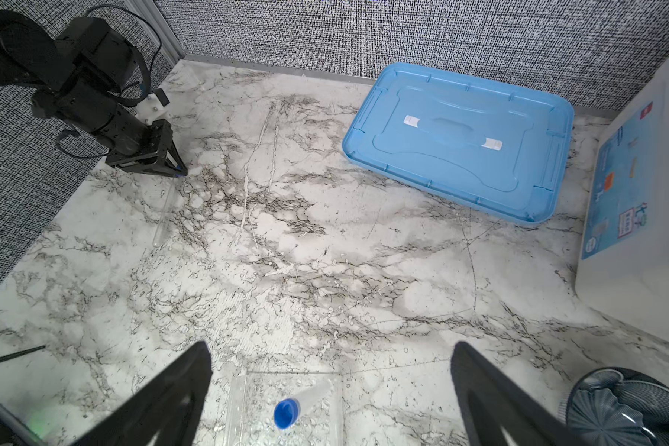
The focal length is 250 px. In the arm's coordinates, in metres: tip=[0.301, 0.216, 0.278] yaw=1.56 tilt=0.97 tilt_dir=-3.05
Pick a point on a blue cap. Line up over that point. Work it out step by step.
Blue cap: pixel (286, 411)
Going straight down, the gripper lands at: (359, 356)
Offset right in the image ≈ -0.047 m
Offset up in the image ≈ -0.032 m
Image right, in the arm's axes = (cos(yaw), sin(yaw)) = (cos(1.56), sin(1.56)) = (0.011, 1.000)
Image up, in the arm's axes = (-sin(yaw), cos(yaw)) = (-1.000, 0.011)
Move = offset right × image right + offset up × image up = -0.047 × (0.011, 1.000) + (-0.032) × (-1.000, 0.011) = (0.031, -0.047) m
New position = tip + move = (0.301, 0.216) + (0.031, -0.047) = (0.332, 0.169) m
Distance to move = √(0.031² + (-0.047)²) = 0.056 m
Lined up before moving (within 0.02 m)? 0.056 ≥ 0.02, so no
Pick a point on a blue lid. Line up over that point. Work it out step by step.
Blue lid: pixel (469, 138)
Going straight down, the gripper lands at: (359, 356)
Offset right in the image ≈ 0.208 m
Offset up in the image ≈ 0.306 m
Image right, in the arm's axes = (cos(yaw), sin(yaw)) = (cos(1.56), sin(1.56)) = (0.011, 1.000)
Image up, in the arm's axes = (-sin(yaw), cos(yaw)) = (-1.000, 0.011)
Move = offset right × image right + offset up × image up = 0.208 × (0.011, 1.000) + 0.306 × (-1.000, 0.011) = (-0.304, 0.211) m
New position = tip + move = (0.301, 0.216) + (-0.304, 0.211) = (-0.003, 0.427) m
Distance to move = √((-0.304)² + 0.211²) = 0.370 m
Lined up before moving (within 0.02 m)? 0.370 ≥ 0.02, so no
